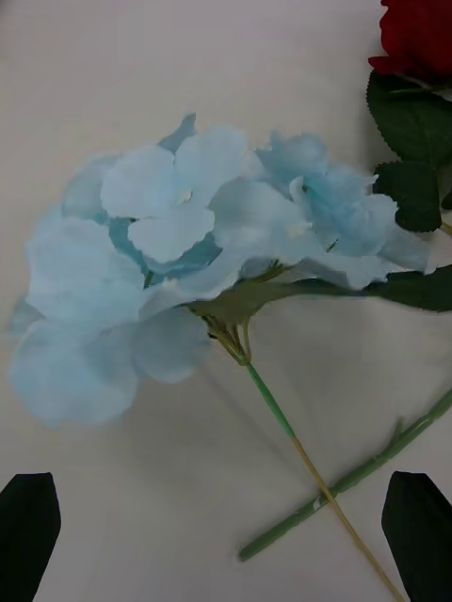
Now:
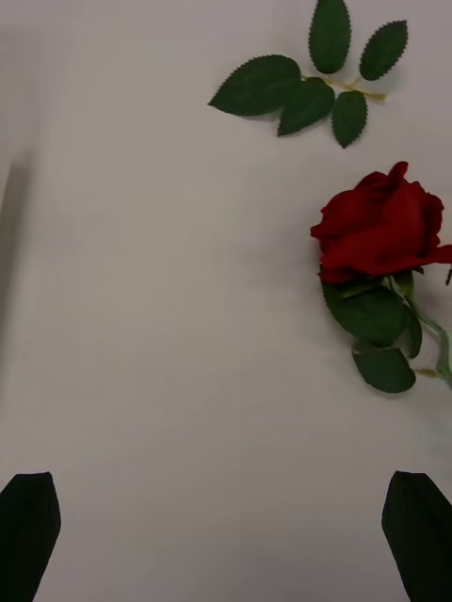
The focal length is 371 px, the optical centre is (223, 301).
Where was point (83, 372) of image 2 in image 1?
[58, 97]
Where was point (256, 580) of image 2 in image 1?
[160, 387]
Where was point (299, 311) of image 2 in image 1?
[330, 113]
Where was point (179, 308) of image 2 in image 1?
[191, 63]
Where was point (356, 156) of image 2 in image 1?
out of view
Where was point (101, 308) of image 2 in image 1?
[104, 34]
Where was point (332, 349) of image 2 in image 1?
[352, 168]
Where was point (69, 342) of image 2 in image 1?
[55, 60]
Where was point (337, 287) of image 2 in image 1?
[389, 82]
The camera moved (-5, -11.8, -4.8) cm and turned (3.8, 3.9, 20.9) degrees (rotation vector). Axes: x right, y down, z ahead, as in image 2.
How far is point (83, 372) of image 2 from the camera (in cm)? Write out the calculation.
In image 1: (58, 97)
Lens distortion: small
Without the rotation = (58, 97) rotated by (-3.8, -3.9, -20.9) degrees = (-27, 197)
Disparity in y = 197 - 372 = -175 px
Pixels from centre = 197 - 301 = -104 px
Depth = (focal length * move down - pixels from centre * move ahead) / disparity = (371 * (-11.8) - (-104) * (-4.8)) / (-175) = (-4377.8 - 499.2) / (-175) = -4877 / (-175) = 27.9 cm
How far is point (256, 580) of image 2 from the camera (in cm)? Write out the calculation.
In image 1: (160, 387)
Lens distortion: too large to triangulate
Estimated depth: about 25.1 cm
